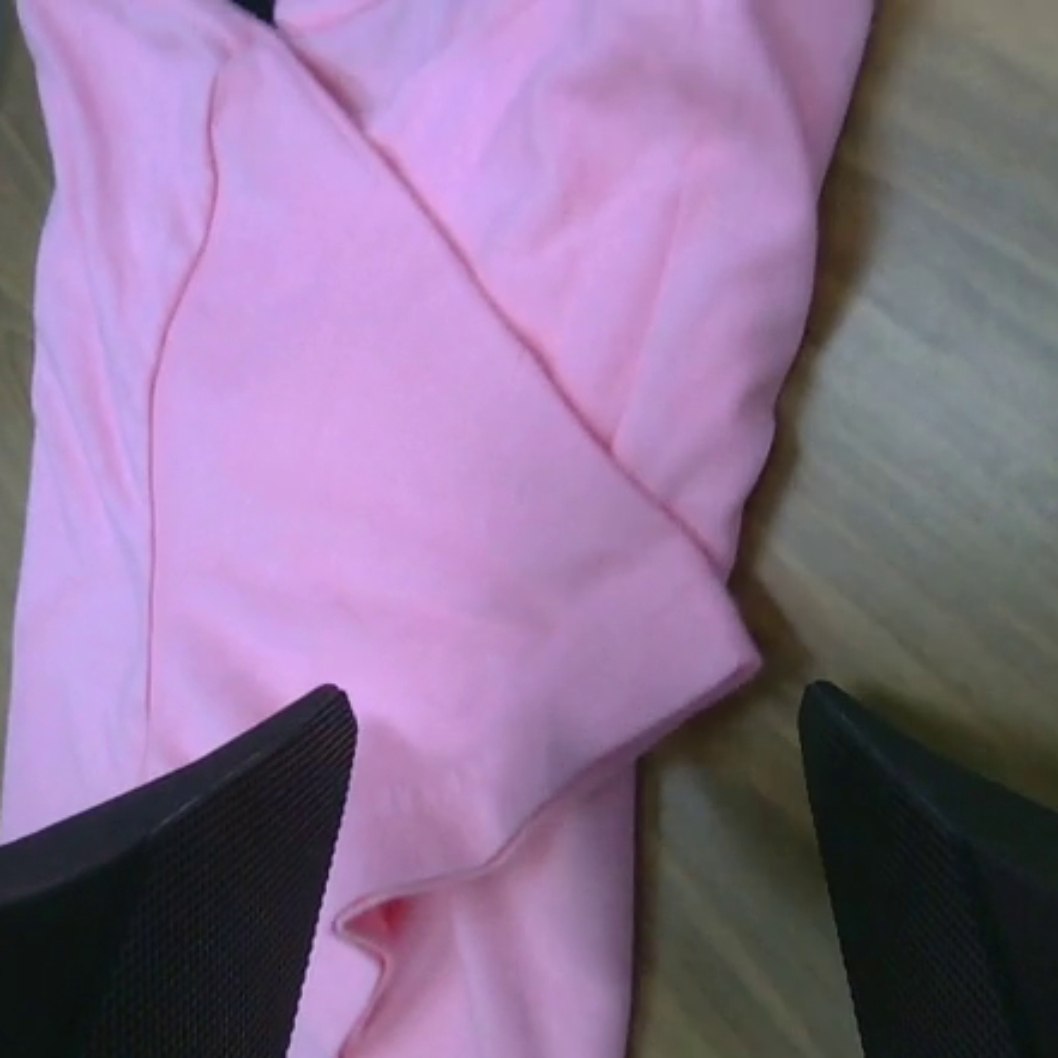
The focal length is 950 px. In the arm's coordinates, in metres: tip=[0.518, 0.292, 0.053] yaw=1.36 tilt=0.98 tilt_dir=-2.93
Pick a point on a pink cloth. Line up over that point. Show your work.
Pink cloth: pixel (423, 289)
Spot straight below the gripper: (641, 690)
Offset right in the picture ≈ -0.053 m
Offset up in the picture ≈ 0.080 m
Picture right, in the arm's axes = (cos(yaw), sin(yaw)) = (cos(1.36), sin(1.36)) = (0.209, 0.978)
Picture up, in the arm's axes = (-sin(yaw), cos(yaw)) = (-0.978, 0.209)
Move = offset right × picture right + offset up × picture up = -0.053 × (0.209, 0.978) + 0.080 × (-0.978, 0.209) = (-0.089, -0.035) m
New position = tip + move = (0.518, 0.292) + (-0.089, -0.035) = (0.429, 0.257) m
Length of the move = √((-0.089)² + (-0.035)²) = 0.096 m
Lined up before moving (within 0.02 m)? 0.096 ≥ 0.02, so no
